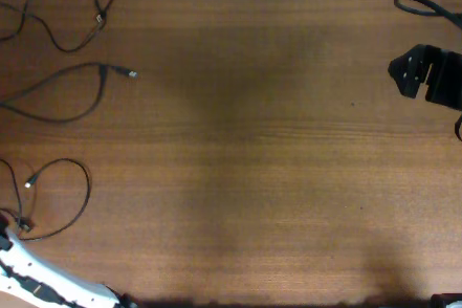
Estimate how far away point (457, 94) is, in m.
0.582
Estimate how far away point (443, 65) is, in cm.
57.6
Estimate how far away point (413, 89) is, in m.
0.601
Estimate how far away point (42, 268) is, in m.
0.605
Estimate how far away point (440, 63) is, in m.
0.580
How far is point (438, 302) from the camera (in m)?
0.699
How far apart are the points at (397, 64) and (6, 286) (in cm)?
56.8
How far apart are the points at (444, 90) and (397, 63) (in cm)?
8.4
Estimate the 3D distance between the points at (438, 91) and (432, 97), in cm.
1.1
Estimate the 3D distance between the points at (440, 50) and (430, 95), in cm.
5.7
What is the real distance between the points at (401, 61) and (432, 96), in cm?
7.7
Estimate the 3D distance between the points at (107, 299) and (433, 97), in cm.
51.6
